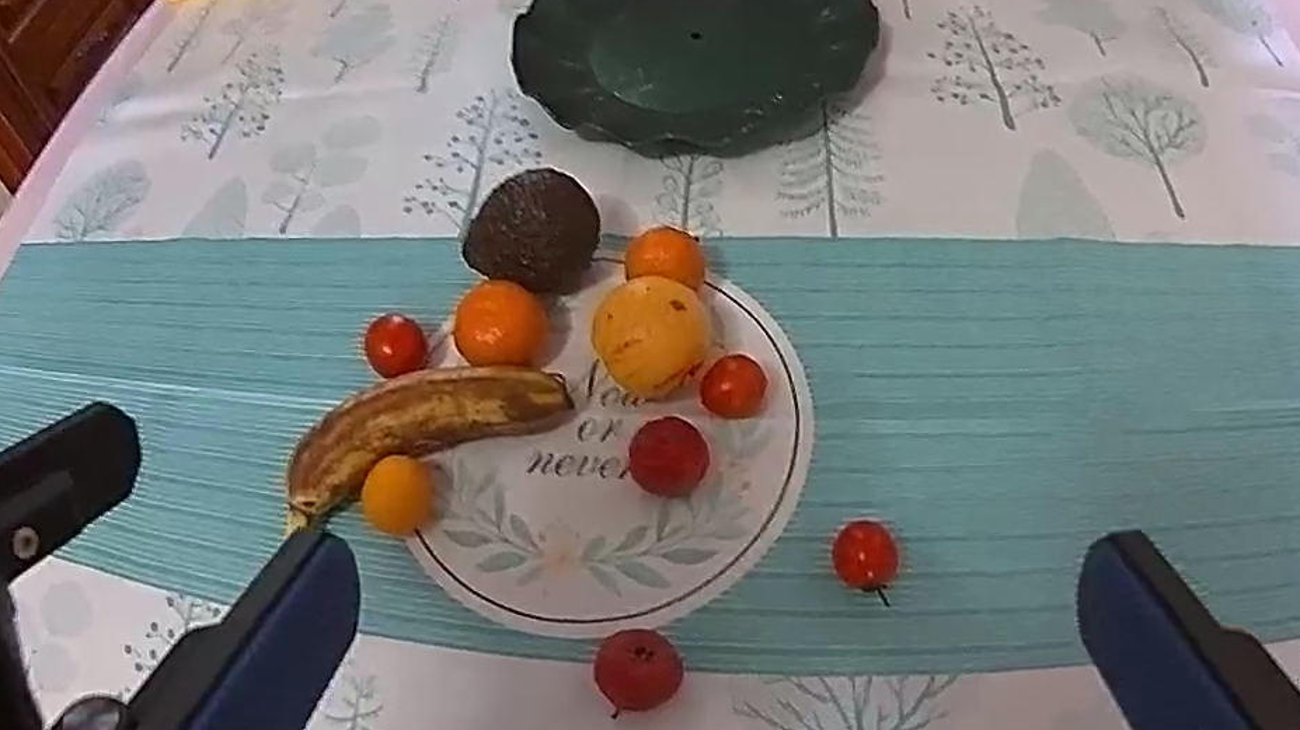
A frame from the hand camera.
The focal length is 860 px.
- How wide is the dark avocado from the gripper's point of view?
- 0.061m
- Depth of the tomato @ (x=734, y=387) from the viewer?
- 0.379m
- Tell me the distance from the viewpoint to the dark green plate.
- 0.558m
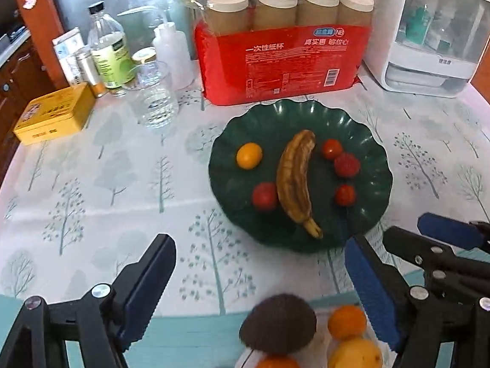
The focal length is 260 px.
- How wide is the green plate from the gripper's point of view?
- 0.238m
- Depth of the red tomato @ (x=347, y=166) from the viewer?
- 0.325m
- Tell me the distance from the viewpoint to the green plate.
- 0.388m
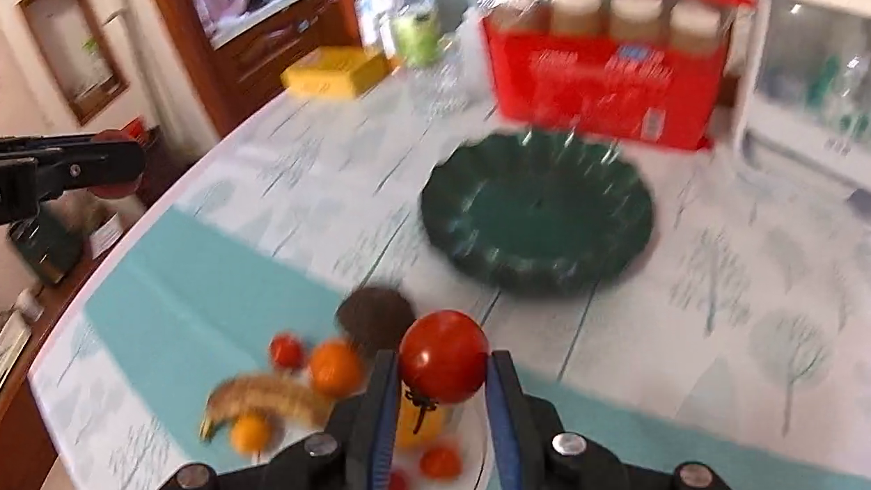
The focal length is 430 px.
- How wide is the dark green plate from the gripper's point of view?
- 0.237m
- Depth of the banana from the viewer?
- 0.315m
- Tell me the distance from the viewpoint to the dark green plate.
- 0.432m
